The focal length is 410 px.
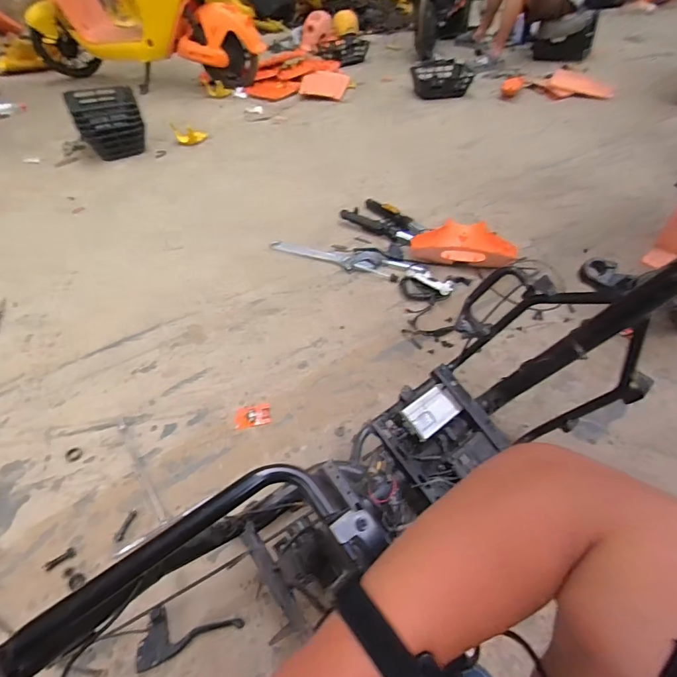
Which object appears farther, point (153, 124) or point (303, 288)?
point (153, 124)

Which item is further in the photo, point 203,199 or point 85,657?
point 203,199

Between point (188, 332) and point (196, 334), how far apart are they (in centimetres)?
2.5

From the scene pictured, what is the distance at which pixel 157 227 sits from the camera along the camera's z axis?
1419 mm

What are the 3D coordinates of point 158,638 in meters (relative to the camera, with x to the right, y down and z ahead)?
(-0.275, 0.458, 0.625)

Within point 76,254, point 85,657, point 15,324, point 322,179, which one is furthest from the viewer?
point 322,179

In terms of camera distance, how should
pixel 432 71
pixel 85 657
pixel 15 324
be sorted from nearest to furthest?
pixel 85 657 < pixel 15 324 < pixel 432 71

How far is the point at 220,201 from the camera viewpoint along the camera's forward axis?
60.98 inches

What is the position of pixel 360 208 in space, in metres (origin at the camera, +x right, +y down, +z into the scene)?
(0.079, -0.466, 1.463)

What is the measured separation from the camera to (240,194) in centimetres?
158.8

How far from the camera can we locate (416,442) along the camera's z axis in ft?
2.563

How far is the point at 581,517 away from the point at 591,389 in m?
0.925

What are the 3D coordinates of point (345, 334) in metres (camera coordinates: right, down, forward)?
(0.018, -0.010, 1.086)

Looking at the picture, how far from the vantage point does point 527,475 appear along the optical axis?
0.842ft

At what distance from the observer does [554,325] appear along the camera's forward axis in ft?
3.770

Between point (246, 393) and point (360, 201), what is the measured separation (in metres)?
0.891

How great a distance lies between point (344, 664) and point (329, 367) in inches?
30.78

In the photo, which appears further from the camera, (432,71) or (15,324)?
(432,71)

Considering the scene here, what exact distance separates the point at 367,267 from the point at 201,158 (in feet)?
3.491

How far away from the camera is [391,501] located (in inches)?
28.37

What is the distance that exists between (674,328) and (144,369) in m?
1.414

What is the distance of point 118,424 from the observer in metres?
0.904

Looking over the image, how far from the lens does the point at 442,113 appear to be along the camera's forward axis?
2220 mm
